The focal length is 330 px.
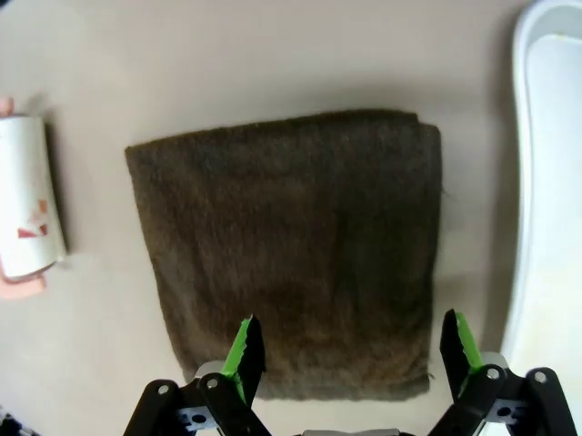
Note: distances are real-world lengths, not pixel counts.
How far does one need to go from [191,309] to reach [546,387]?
0.18 metres

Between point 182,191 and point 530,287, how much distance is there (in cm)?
19.9

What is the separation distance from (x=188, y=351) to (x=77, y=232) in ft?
0.38

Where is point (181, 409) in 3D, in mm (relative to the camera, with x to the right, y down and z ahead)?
(-30, 52, 83)

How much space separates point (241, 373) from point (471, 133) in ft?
0.47

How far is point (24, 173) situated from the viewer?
0.556 ft

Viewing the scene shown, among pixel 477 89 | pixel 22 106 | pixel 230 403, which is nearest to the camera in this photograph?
pixel 230 403

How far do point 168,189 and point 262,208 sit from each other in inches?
2.09

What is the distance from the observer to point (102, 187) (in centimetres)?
19.0

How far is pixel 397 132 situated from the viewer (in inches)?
5.45

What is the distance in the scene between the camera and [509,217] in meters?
0.14

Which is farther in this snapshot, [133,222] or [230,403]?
[133,222]

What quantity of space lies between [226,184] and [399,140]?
8.6cm

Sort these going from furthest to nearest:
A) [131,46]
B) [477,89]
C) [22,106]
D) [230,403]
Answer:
[22,106] → [131,46] → [477,89] → [230,403]

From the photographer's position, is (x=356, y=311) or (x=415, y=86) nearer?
(x=415, y=86)

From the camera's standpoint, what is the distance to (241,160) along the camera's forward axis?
0.16 meters

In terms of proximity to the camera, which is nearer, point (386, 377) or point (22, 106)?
point (386, 377)

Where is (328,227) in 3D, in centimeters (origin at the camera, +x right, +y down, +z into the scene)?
(2.0, 0.0, 15.8)

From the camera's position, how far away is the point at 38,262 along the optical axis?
0.577 feet

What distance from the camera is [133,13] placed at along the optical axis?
0.16m

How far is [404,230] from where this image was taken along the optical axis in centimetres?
15.2

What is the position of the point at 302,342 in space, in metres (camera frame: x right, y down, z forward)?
(0.009, 0.063, 0.175)

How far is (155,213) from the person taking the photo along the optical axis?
0.571 ft
